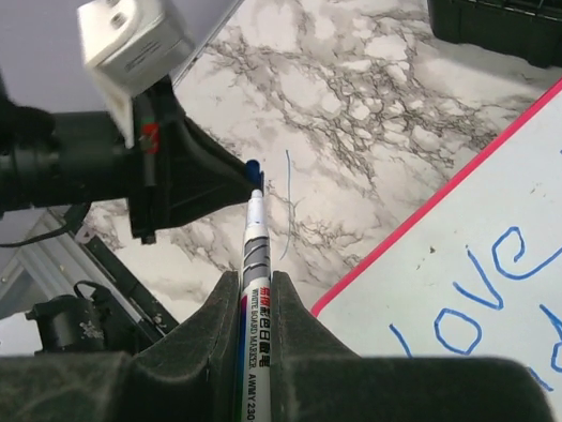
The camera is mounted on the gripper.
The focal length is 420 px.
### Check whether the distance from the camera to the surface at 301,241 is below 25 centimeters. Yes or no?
No

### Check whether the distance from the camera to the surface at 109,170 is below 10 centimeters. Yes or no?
No

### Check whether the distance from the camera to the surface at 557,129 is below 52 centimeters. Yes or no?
Yes

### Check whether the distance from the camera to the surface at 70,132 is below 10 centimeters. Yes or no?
No

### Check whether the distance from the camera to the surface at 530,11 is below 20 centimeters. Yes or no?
No

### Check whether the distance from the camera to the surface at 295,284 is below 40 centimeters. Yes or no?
No

